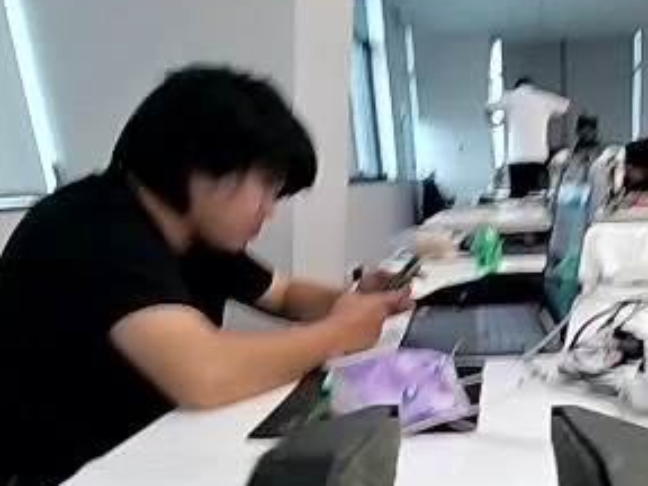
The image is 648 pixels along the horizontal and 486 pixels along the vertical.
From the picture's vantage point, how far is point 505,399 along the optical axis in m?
0.724

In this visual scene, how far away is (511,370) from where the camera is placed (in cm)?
84.1

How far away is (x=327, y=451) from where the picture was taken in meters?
0.075

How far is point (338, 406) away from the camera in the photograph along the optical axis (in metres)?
0.685

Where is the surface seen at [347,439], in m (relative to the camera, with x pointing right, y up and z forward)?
(0.002, -0.023, 0.077)

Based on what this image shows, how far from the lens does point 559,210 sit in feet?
3.372

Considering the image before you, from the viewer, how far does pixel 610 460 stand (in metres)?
0.068

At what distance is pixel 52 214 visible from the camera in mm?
989

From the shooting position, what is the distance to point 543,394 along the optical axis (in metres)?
0.726

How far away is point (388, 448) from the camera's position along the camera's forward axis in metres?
0.088

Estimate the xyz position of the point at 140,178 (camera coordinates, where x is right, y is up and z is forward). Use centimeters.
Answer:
(-24.2, 7.9, 104.0)
